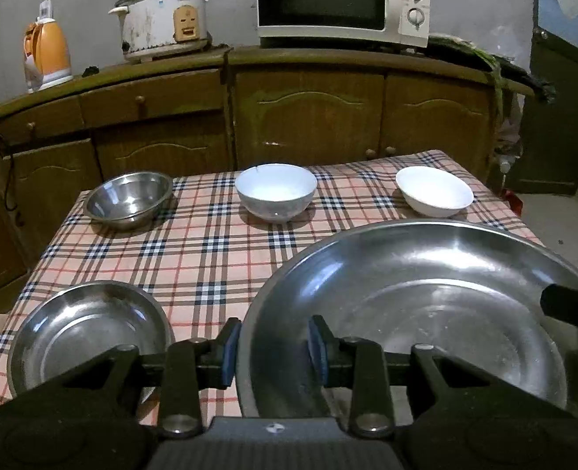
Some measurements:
Query: For this image, determine the depth of the spot at pixel [412, 295]. I need it in cm. Return JSON.
Result: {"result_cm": 20.8}
Query: Estimate how far from the lens the spot at pixel [484, 208] is. I need it in cm. Return JSON.
Result: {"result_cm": 58.7}
Query: Kindly provide the distance between the spot at pixel [171, 311] and the spot at pixel [125, 265]. I need it in cm. Return JSON.
Result: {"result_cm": 12.9}
